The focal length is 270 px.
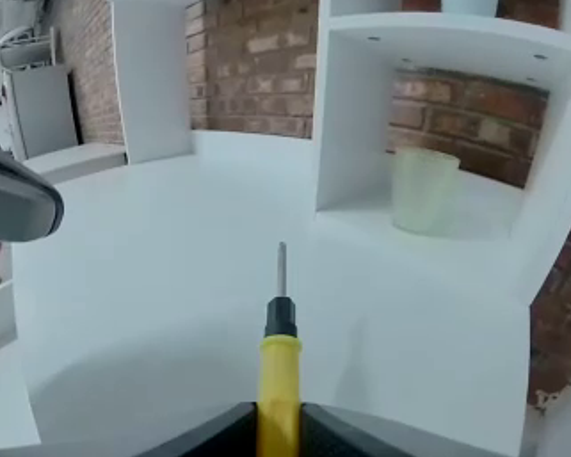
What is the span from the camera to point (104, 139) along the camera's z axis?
1.84m

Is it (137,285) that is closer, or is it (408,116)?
(137,285)

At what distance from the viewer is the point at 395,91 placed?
21.80 inches

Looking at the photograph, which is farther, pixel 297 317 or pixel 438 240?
pixel 438 240

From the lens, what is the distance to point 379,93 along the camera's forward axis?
0.43 meters

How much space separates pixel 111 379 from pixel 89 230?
306 mm

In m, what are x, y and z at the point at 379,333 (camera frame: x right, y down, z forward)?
(0.076, 0.081, 0.196)

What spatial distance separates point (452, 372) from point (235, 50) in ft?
3.17

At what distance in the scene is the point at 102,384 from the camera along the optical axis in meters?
0.14

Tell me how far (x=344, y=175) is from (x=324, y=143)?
0.08 meters

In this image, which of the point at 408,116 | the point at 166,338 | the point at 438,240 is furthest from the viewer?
the point at 408,116

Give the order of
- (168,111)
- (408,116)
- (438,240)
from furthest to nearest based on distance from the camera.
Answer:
1. (168,111)
2. (408,116)
3. (438,240)

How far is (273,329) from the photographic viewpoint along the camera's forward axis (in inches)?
4.73

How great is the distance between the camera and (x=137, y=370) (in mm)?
155

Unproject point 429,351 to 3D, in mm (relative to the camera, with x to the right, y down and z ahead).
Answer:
(112, 91, 178)

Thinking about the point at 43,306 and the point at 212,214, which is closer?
the point at 43,306

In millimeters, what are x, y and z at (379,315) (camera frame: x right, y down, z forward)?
(81, 73, 214)

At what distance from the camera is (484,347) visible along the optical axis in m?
0.18

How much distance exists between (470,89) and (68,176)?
154.2cm

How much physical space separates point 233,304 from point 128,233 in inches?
8.93

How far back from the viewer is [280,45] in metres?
0.70

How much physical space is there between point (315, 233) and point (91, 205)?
44.2 cm

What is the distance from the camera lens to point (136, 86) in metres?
0.76
